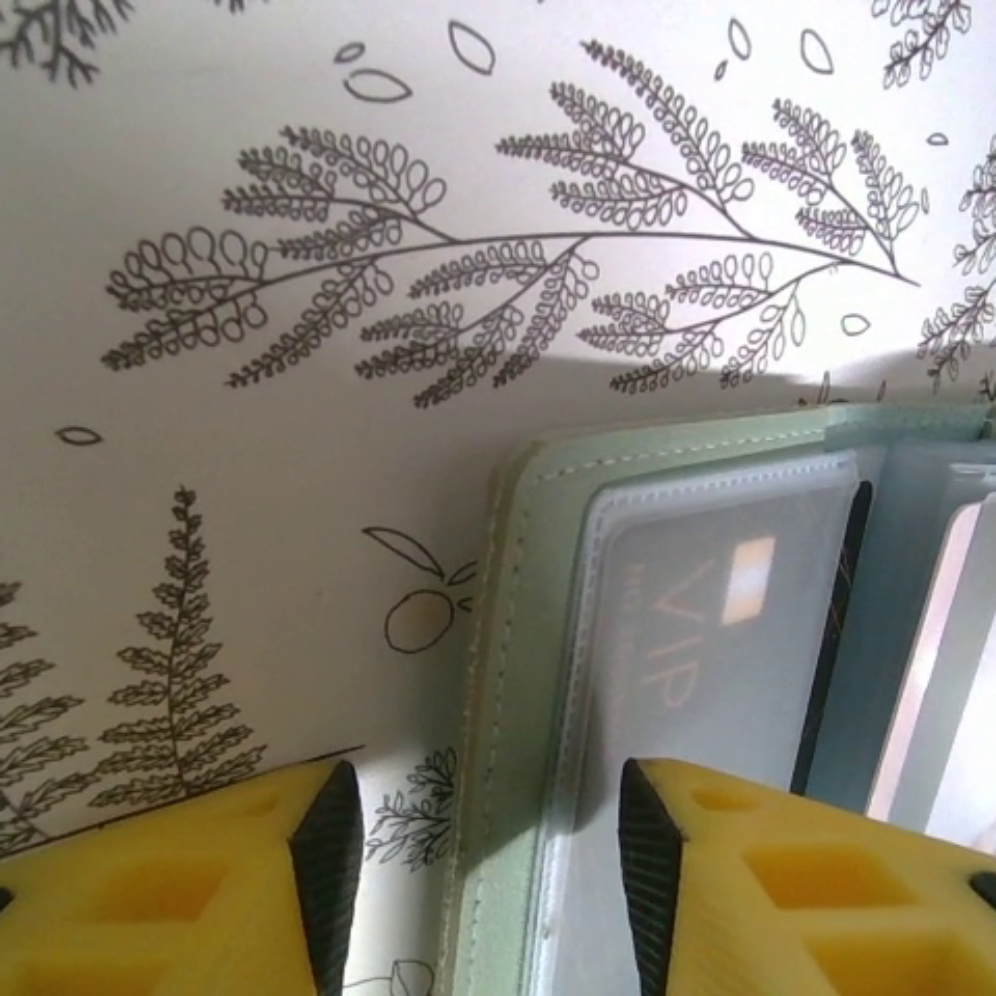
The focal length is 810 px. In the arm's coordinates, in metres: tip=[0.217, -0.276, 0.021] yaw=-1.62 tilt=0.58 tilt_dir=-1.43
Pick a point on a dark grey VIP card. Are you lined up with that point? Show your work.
Dark grey VIP card: at (716, 644)
Going straight down, the gripper lands at: (489, 795)
Error right in the image ≈ 0.032 m
Error up in the image ≈ 0.012 m
Image right, in the arm's axes = (cos(yaw), sin(yaw)) = (cos(-1.62), sin(-1.62)) = (-0.049, -0.999)
Image up, in the arm's axes = (-sin(yaw), cos(yaw)) = (0.999, -0.049)
Move = error right × image right + error up × image up = 0.032 × (-0.049, -0.999) + 0.012 × (0.999, -0.049) = (0.010, -0.033) m
Goal = tip + move = (0.217, -0.276) + (0.010, -0.033) = (0.227, -0.309) m
Distance to move = √(0.010² + (-0.033)²) = 0.034 m
Lined up (within 0.02 m)? 0.034 ≥ 0.02, so no
